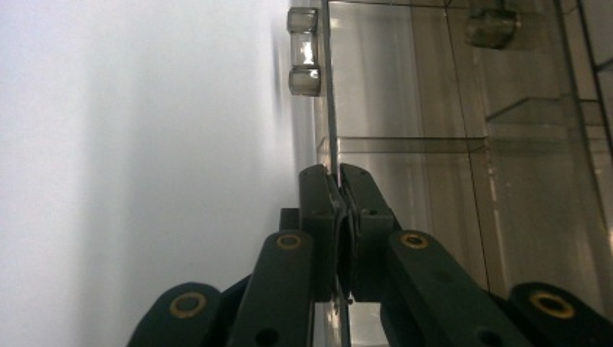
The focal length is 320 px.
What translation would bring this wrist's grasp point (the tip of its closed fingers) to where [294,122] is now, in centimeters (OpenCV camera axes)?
(-1.4, -2.9, 2.5)

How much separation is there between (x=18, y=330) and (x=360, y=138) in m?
0.149

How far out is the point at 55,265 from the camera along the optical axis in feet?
0.396

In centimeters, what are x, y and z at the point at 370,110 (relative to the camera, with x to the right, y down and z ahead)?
(2.8, -2.7, 13.4)

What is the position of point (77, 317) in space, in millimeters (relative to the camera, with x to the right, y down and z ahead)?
(-87, 55, 118)

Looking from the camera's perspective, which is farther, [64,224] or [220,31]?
[220,31]

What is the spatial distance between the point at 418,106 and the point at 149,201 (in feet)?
0.397

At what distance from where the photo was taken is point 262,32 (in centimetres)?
14.5

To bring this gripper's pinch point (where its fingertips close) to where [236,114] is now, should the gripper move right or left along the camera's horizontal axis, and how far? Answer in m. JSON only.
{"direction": "left", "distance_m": 0.039}

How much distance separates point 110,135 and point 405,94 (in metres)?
0.127

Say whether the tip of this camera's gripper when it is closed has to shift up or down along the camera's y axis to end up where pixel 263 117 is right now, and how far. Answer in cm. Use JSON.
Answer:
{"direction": "up", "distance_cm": 3.1}

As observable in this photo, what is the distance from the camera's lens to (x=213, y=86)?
0.454 ft

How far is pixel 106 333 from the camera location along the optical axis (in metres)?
0.118

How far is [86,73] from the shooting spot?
5.27 inches

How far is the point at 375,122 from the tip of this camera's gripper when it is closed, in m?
0.040

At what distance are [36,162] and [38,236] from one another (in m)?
0.030

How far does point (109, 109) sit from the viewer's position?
132 millimetres

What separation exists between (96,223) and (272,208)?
0.070 meters

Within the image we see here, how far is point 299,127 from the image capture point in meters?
0.135

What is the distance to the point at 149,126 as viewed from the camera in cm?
13.3

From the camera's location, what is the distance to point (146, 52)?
13.8cm

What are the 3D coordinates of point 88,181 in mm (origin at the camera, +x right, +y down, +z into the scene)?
(-88, 3, 127)

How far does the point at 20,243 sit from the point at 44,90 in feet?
0.206
